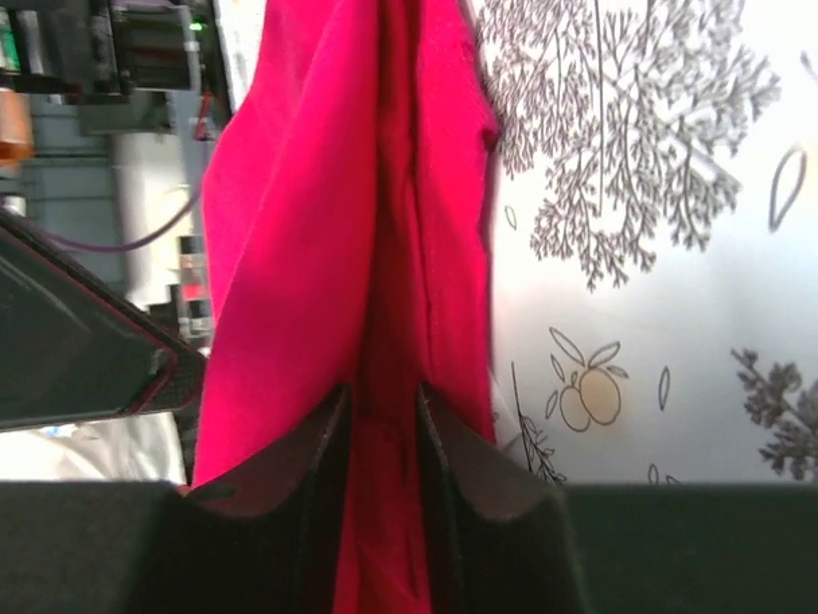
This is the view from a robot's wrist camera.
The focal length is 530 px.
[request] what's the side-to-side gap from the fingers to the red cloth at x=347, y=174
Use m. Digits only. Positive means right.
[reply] -0.008
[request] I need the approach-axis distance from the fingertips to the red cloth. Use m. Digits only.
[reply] 0.027
